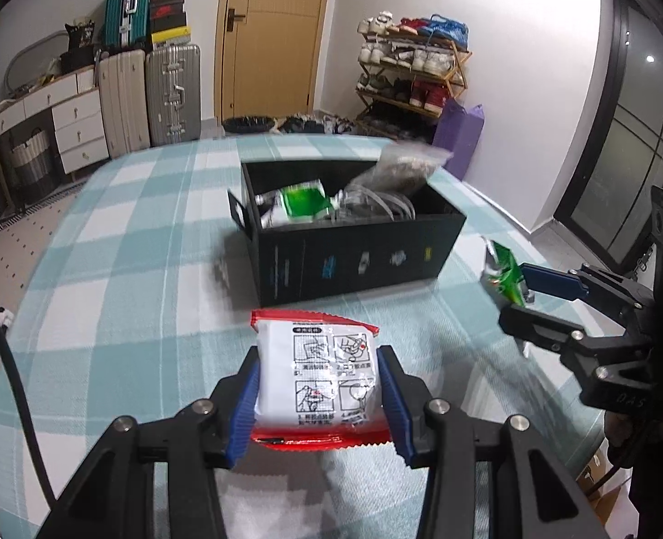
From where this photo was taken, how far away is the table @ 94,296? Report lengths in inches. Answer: 7.3 in
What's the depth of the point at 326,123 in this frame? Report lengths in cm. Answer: 189.3 cm
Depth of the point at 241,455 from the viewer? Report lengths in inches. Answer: 2.7 in
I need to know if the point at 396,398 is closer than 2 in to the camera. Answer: no
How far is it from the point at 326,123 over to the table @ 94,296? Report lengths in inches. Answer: 80.4 in
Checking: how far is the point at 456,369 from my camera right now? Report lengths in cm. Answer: 19.6 cm
